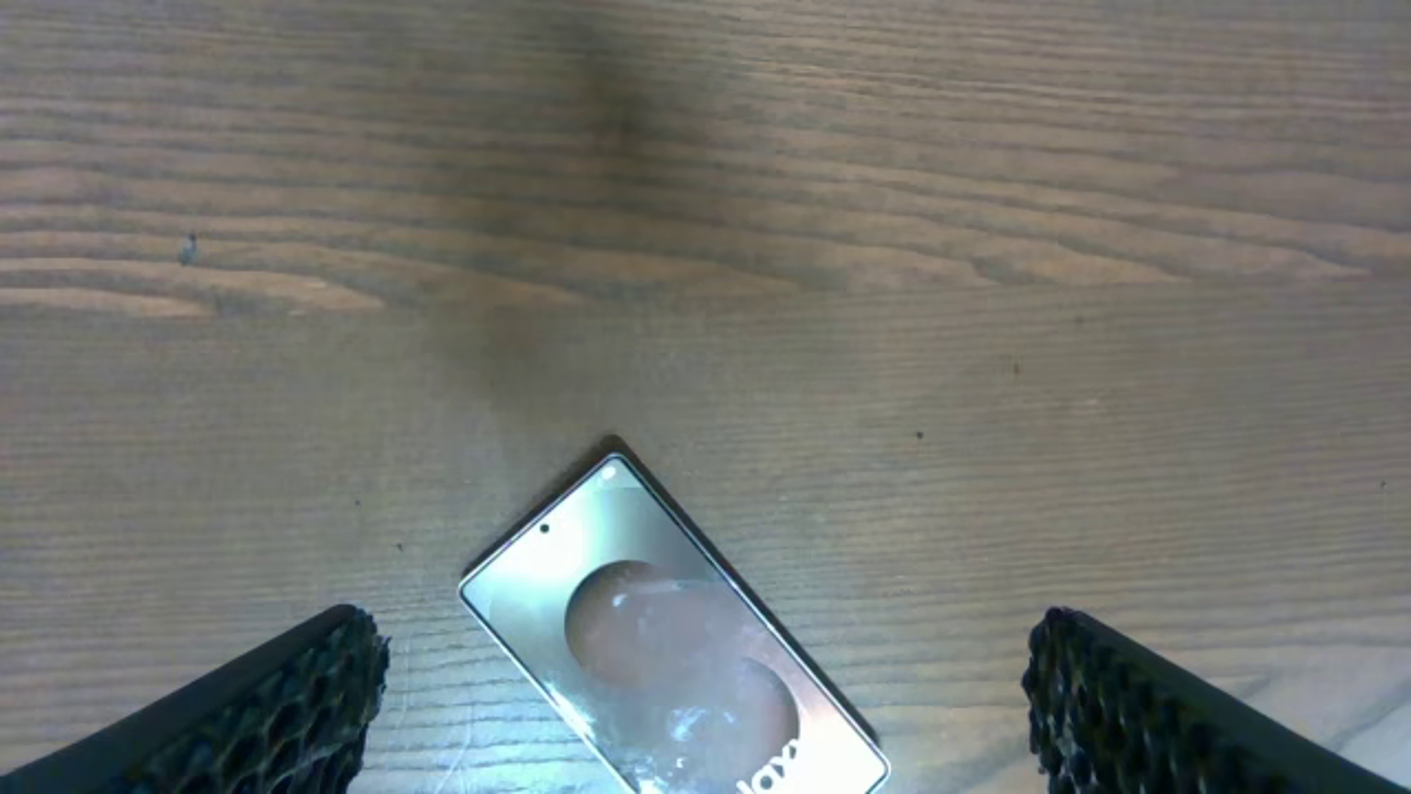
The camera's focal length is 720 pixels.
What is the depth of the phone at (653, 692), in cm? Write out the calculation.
Physical size ~ 7.9 cm
Edges: (591, 746), (757, 605)
Size in pixels = sqrt((757 - 591)**2 + (746 - 605)**2) = 218 px
Distance from the camera = focal length * physical size / size in pixels = 720 * 7.9 / 218 = 26.1 cm
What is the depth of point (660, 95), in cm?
29.0
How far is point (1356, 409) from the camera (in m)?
0.333
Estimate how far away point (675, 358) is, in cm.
28.1
